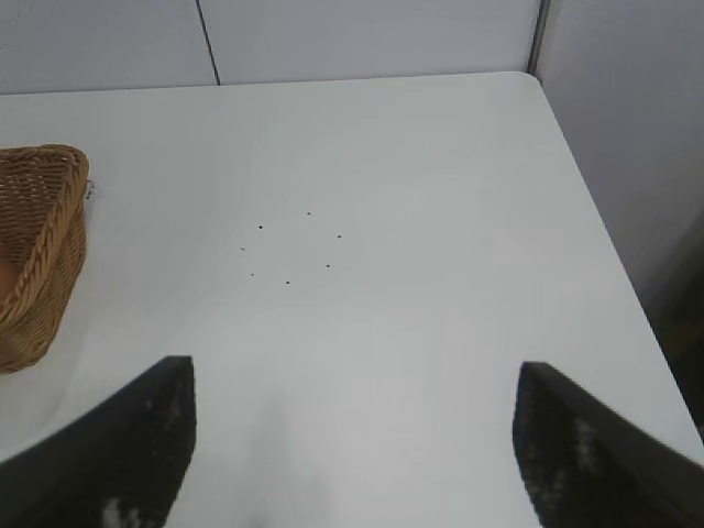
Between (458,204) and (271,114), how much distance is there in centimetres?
25.2

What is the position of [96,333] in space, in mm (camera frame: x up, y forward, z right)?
(-64, 437, -200)

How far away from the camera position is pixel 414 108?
2.121 ft

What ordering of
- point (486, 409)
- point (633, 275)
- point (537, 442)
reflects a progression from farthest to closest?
point (633, 275)
point (486, 409)
point (537, 442)

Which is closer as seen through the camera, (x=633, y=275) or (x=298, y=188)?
(x=298, y=188)

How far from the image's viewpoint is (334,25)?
648 millimetres

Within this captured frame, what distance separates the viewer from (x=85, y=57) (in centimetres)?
66.6

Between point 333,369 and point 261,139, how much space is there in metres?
0.305

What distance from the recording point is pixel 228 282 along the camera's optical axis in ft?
1.541

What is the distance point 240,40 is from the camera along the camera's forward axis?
2.156 ft

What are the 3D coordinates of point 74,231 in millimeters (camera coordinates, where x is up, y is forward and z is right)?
(16, 448, -222)

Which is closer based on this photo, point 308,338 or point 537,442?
point 537,442

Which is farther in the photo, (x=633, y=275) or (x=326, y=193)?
(x=633, y=275)

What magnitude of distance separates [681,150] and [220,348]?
0.663 m

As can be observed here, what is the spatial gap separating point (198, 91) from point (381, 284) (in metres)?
0.379

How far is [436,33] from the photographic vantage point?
0.660 m

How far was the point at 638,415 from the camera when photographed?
1.233 ft

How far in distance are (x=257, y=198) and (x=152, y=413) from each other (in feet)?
1.503

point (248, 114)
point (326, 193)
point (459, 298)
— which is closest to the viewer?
point (459, 298)

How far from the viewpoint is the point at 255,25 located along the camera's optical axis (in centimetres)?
64.6

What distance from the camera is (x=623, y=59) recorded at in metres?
0.654

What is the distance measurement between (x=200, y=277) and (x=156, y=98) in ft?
1.019

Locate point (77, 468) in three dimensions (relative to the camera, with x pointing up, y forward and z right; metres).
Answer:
(-0.029, 0.076, -0.037)
